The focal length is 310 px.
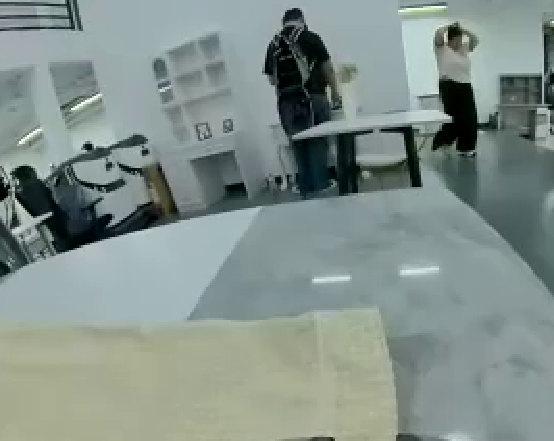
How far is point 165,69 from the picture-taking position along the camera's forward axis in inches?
153.99

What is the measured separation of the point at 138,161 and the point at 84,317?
4.16 m

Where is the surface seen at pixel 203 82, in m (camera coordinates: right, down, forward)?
(-0.920, -1.658, 3.854)

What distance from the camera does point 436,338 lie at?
0.546ft

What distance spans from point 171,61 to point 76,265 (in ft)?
12.93

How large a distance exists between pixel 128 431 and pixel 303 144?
3.06 meters

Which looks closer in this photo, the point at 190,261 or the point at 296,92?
the point at 190,261

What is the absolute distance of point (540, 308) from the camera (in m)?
0.16

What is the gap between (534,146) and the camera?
3.35 m

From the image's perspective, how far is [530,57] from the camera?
434.8 centimetres

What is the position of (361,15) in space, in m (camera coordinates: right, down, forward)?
(0.794, -2.285, 3.183)

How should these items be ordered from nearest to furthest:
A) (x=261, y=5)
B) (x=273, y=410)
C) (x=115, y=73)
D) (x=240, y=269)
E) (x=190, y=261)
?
(x=273, y=410), (x=240, y=269), (x=190, y=261), (x=261, y=5), (x=115, y=73)

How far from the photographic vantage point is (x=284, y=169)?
3796 millimetres

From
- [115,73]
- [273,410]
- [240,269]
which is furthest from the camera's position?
[115,73]

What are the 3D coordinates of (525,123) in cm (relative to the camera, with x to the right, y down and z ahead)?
(448.3, -206.3, 472.4)

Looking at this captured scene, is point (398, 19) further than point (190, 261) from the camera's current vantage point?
Yes

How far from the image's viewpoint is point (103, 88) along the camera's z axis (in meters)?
4.34

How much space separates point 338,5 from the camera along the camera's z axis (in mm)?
3207

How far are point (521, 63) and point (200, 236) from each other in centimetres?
661.2

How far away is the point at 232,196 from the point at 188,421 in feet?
13.30

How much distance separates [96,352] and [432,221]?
0.36 meters

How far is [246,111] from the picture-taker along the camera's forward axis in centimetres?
385.1

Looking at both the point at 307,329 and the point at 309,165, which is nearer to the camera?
the point at 307,329
